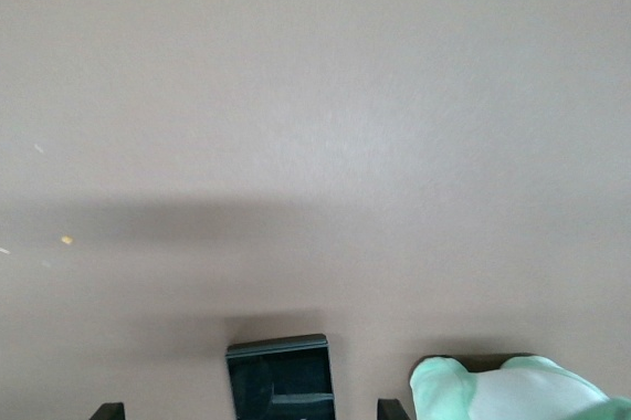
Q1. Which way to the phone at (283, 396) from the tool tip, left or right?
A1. right

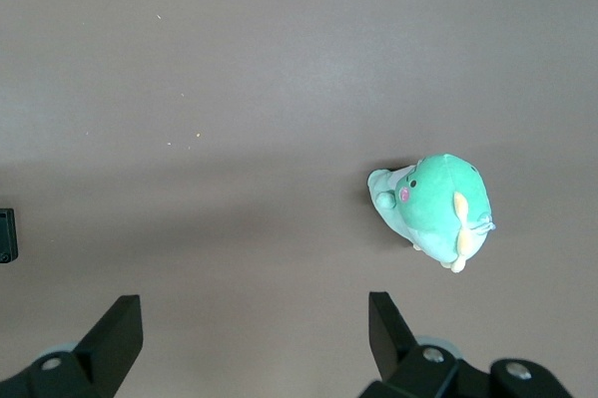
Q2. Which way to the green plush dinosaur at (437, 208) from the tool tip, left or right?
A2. right

